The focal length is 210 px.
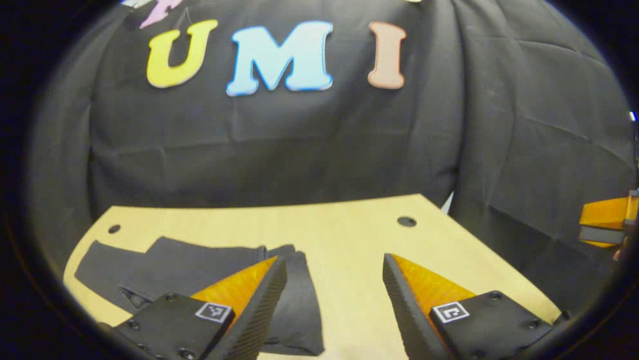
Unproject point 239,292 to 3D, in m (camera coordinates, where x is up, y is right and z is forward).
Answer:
(-0.069, -0.044, 0.090)

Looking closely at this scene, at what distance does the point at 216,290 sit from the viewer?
8.9cm

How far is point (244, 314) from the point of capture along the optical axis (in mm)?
70

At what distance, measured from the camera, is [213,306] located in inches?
2.66

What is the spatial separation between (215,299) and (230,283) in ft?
0.064

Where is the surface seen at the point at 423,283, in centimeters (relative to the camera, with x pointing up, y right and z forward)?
(-6.6, 5.7, 9.1)

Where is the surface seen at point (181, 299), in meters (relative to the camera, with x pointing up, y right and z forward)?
(-0.066, -0.068, 0.067)

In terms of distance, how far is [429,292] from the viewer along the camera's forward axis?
0.080 m

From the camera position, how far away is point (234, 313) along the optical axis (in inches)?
2.72

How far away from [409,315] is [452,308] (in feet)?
0.067

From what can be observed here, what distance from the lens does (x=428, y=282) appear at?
0.299 ft

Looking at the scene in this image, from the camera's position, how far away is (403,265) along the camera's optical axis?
11.6 centimetres

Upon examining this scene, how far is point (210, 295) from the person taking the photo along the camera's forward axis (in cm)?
8.2

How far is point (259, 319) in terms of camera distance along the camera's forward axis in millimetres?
77
